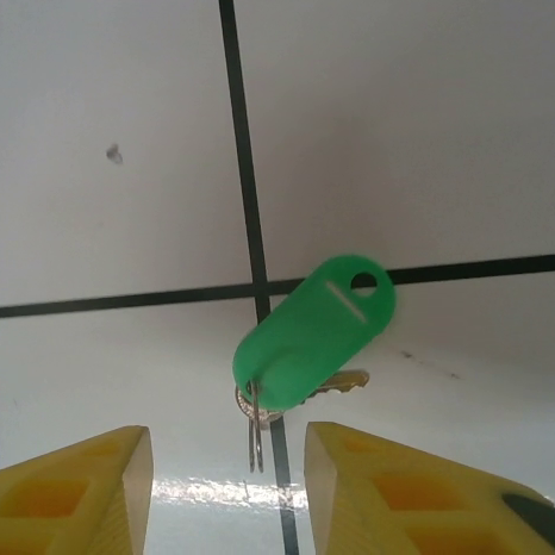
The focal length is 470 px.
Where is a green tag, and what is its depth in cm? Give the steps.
Pixel: (328, 319)
Edge pixels: (244, 393), (383, 270)
Size in pixels = √((383 - 244)² + (393 - 270)²) = 186 px
True size ≈ 4.8 cm
Depth = focal length · true size / size in pixels = 470 · 4.8 / 186 = 12.1 cm
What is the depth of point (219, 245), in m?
0.128
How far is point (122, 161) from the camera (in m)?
0.134
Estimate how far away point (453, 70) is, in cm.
10.8
